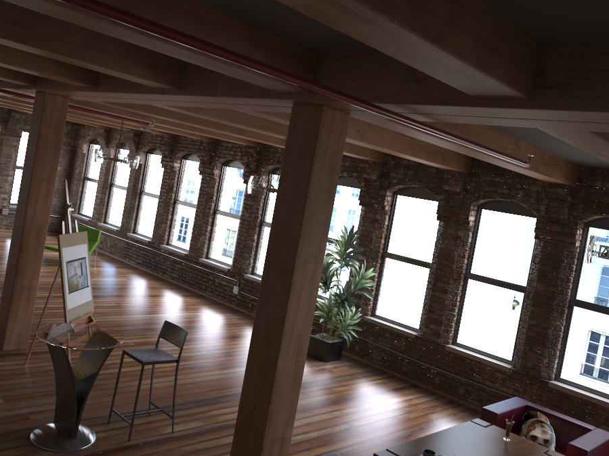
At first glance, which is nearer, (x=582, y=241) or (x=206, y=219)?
(x=582, y=241)

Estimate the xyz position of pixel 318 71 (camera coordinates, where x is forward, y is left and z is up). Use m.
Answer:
(3.82, -0.09, 1.01)

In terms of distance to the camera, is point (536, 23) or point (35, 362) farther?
point (35, 362)

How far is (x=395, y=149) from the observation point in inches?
278

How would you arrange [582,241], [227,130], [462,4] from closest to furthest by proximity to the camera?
[462,4]
[582,241]
[227,130]

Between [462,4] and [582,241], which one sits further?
[582,241]

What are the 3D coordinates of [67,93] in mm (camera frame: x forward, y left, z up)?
(6612, 2628, 1491)

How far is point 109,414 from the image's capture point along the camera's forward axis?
5.74 meters

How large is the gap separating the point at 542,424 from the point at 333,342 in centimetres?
361

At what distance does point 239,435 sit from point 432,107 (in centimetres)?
259

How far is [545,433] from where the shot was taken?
594cm

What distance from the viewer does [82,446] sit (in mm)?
5186

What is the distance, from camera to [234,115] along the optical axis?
23.3 ft

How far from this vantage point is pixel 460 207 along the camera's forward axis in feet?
27.6

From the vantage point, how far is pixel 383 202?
937 centimetres

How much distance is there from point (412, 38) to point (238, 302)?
9.81 meters

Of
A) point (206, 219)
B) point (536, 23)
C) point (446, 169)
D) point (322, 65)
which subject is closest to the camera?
point (536, 23)

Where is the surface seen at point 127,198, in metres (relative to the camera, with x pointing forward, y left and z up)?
(14.64, 4.31, 0.72)

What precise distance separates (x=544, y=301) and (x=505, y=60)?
18.7 feet

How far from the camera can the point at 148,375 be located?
7.19 meters

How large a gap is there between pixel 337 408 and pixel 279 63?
482cm

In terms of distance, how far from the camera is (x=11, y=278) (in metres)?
7.13

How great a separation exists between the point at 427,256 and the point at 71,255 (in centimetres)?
502
